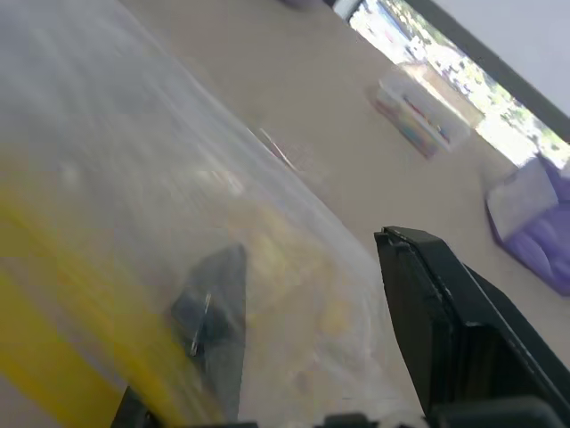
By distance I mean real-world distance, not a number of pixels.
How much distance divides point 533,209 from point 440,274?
11.45 inches

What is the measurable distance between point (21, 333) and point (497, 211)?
372mm

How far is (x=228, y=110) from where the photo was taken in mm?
217

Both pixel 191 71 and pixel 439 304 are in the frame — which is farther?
pixel 191 71

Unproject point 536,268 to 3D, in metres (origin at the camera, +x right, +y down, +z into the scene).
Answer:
(0.210, 0.045, 0.291)

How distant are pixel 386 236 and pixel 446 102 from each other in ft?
1.154

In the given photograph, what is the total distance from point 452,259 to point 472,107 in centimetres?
37.0

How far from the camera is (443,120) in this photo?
15.08 inches

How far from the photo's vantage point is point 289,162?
8.53 inches

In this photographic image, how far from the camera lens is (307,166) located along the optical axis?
226 mm

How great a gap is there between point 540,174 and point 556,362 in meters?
0.330

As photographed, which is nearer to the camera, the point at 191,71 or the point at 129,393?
the point at 129,393

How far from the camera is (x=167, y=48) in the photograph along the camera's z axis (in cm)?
22.3

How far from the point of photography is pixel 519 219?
11.94 inches

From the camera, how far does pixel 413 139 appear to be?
34.8 cm

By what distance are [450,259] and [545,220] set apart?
0.263 metres

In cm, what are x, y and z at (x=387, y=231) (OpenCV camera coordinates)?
(2.9, 0.5, 9.7)

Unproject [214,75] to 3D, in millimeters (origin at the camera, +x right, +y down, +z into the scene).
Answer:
(-46, -93, 234)

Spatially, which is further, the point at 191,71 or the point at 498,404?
the point at 191,71

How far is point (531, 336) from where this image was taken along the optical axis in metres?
0.061

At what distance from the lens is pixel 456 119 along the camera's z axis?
37.8cm
